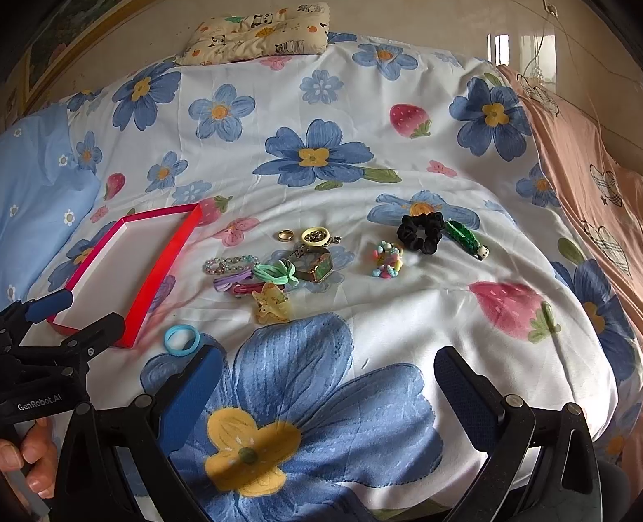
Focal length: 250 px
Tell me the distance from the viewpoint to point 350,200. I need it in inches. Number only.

17.1

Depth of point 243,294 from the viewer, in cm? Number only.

27.5

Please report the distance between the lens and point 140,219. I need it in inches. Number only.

16.9

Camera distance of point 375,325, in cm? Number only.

20.9

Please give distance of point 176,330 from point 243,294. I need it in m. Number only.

0.086

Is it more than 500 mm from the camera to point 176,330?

nope

